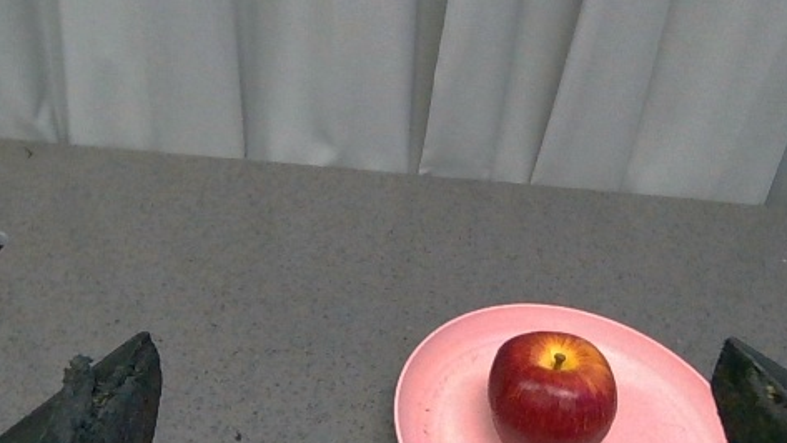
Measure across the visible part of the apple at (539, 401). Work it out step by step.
Actual size: about 7.4 cm
Edges: (490, 401), (616, 401)
Size in pixels = 616 - 490 = 126 px
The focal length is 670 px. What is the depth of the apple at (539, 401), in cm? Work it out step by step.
Depth = focal length * actual size / size in pixels = 670 * 7.4 / 126 = 39.3 cm
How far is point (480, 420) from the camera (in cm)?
45.0
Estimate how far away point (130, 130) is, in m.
0.757
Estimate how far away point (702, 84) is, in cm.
67.7
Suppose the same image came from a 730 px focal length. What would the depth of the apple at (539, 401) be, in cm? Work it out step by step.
Depth = focal length * actual size / size in pixels = 730 * 7.4 / 126 = 42.9 cm
